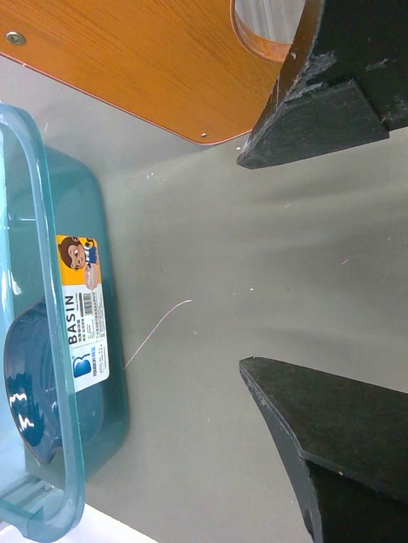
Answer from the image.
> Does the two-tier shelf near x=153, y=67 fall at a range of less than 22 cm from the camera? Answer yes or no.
Yes.
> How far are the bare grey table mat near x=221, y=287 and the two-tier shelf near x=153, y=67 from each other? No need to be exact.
16 cm.
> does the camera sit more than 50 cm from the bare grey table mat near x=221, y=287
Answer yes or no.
No.
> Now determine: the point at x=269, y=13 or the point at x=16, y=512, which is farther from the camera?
The point at x=16, y=512.
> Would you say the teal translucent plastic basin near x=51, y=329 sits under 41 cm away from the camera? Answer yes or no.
Yes.
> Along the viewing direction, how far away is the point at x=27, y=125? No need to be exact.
25 cm.
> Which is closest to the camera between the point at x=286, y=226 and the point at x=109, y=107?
The point at x=286, y=226.
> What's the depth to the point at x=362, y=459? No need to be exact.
7 cm.
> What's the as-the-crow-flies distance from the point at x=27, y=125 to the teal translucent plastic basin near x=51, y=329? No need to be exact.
16 cm.
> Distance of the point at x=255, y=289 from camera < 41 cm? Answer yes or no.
Yes.
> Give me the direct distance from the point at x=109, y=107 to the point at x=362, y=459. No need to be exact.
34 cm.
